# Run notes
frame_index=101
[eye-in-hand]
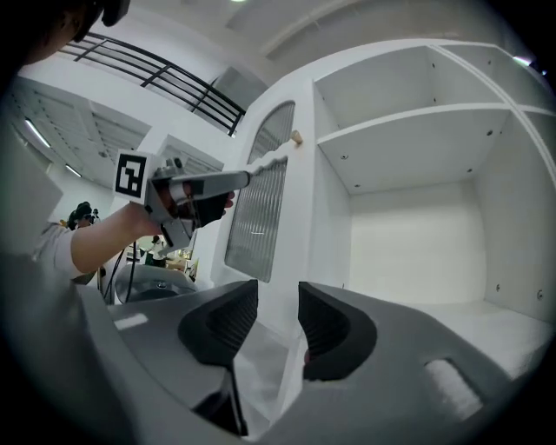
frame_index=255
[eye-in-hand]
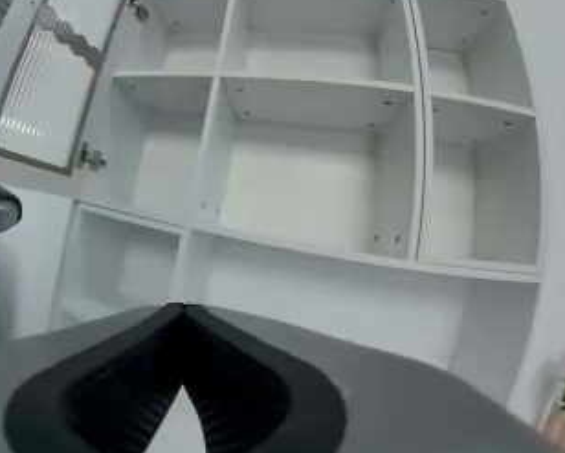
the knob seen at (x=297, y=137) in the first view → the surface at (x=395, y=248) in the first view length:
13 inches
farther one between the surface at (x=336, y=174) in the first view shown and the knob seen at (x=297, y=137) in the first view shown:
the surface at (x=336, y=174) in the first view shown
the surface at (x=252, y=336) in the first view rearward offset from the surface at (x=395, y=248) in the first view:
5 inches
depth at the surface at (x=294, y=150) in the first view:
9 inches
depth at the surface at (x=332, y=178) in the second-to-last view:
10 inches
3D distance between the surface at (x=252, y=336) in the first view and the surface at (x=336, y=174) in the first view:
23 inches
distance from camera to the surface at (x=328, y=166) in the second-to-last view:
10 inches
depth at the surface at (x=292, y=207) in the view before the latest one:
8 inches
